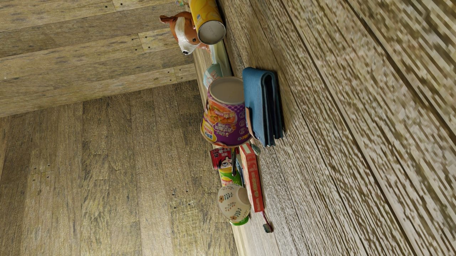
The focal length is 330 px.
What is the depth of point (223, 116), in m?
0.567
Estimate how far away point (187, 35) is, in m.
0.883
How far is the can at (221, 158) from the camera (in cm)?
102.7
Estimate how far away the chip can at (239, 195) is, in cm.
113.0
